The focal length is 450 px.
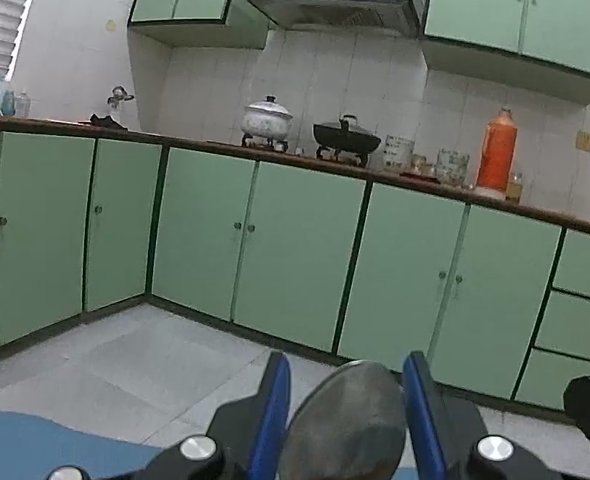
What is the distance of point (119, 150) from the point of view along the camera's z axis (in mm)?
1691

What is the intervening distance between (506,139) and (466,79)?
0.63 meters

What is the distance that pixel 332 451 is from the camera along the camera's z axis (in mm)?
99

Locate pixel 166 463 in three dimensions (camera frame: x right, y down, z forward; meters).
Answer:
(-0.024, 0.039, 0.071)

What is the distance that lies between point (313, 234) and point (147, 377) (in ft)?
2.70

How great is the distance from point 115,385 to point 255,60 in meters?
1.83

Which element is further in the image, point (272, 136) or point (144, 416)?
point (272, 136)

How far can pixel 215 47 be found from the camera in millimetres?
2450

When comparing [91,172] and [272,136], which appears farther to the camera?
[272,136]

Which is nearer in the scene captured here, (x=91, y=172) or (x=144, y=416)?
(x=144, y=416)

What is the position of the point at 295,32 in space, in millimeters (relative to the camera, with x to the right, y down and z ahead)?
(-23, -1135, 2265)

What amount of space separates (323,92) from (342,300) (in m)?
1.13

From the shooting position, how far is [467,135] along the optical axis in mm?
1990

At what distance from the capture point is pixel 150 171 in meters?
1.93

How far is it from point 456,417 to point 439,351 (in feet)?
5.39

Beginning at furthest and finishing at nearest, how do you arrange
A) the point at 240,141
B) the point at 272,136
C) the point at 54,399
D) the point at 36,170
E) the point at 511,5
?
the point at 240,141
the point at 272,136
the point at 511,5
the point at 36,170
the point at 54,399

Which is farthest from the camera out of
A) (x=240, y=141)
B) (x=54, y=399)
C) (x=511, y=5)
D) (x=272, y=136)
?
(x=240, y=141)

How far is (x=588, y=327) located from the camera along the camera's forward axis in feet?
4.49

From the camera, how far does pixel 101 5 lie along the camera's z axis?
75.81 inches

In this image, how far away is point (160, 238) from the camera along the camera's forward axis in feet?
6.65

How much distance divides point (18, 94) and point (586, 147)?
8.663 ft

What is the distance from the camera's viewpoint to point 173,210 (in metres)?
1.98

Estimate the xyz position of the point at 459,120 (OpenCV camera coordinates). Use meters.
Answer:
(0.778, -0.586, 1.999)
